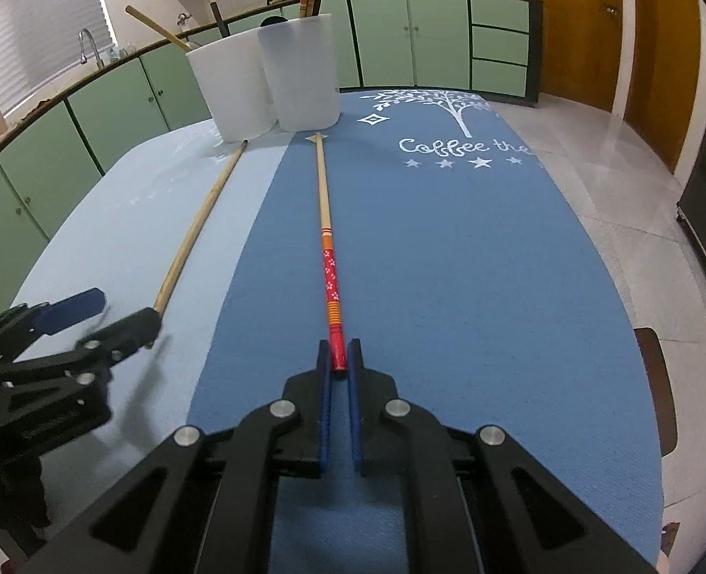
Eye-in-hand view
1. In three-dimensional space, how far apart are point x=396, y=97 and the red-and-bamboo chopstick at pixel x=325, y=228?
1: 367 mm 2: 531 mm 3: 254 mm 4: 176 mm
3
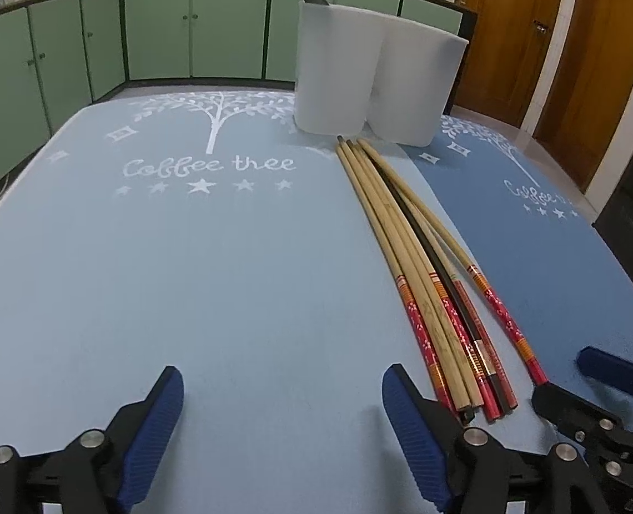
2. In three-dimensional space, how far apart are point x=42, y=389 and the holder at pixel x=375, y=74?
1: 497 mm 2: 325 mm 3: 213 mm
2
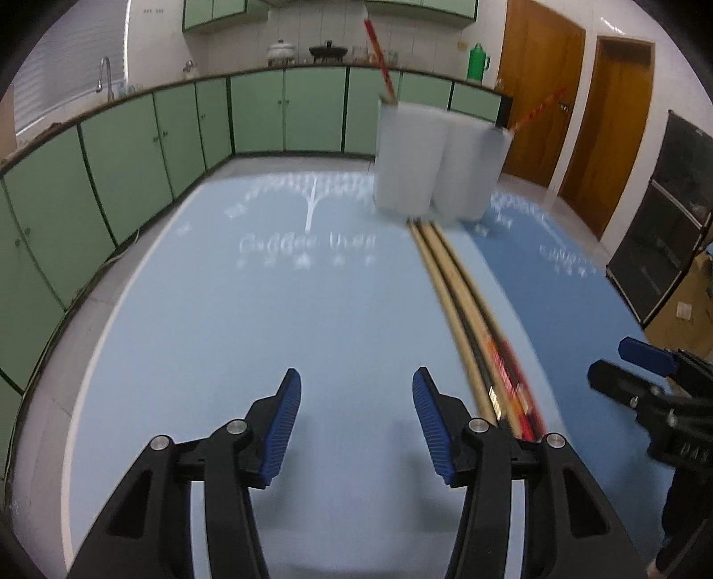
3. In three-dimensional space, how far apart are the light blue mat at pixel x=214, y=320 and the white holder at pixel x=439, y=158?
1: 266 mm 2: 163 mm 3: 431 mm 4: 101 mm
1
